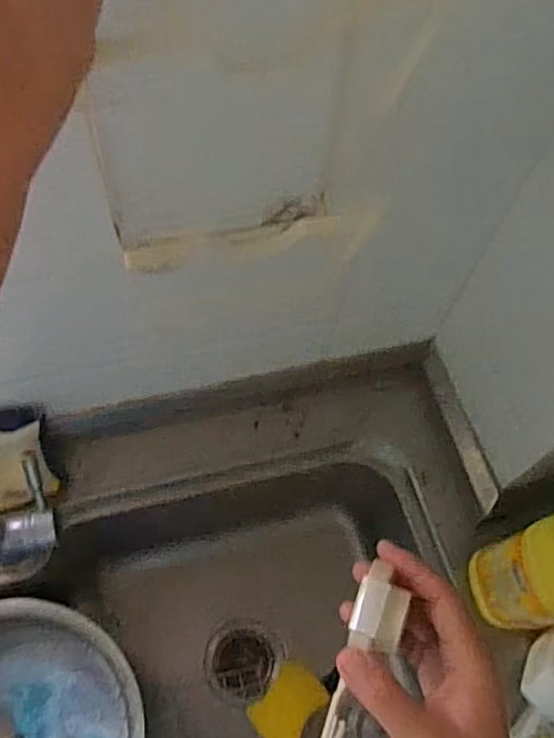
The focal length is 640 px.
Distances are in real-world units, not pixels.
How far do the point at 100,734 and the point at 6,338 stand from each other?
47.3cm

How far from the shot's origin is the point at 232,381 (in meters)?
0.784

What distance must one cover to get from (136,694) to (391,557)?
18.28 inches

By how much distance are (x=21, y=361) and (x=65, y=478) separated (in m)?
0.145

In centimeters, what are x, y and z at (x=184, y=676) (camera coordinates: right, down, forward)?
(-12.5, 41.8, 82.8)

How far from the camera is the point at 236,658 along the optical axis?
0.847 m

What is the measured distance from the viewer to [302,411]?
0.796 meters

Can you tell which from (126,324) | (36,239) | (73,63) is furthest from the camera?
(126,324)

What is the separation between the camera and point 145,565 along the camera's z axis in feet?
2.814

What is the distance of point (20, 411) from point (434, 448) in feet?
1.560

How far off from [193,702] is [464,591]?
0.391 m

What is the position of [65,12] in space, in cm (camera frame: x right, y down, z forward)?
(-6.9, -11.5, 21.4)

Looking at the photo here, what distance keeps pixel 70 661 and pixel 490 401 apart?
589mm

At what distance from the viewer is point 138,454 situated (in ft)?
2.491

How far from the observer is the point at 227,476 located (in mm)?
802

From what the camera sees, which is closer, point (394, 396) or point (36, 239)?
point (36, 239)

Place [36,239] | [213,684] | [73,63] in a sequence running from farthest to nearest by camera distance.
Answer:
1. [213,684]
2. [36,239]
3. [73,63]

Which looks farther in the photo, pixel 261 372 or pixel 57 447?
pixel 261 372

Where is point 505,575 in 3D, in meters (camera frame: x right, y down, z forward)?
(0.221, 0.203, 0.611)

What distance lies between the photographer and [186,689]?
32.39 inches

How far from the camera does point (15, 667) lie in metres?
0.755

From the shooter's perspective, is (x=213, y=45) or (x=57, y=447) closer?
(x=57, y=447)

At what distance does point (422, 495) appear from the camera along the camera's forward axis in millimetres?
764
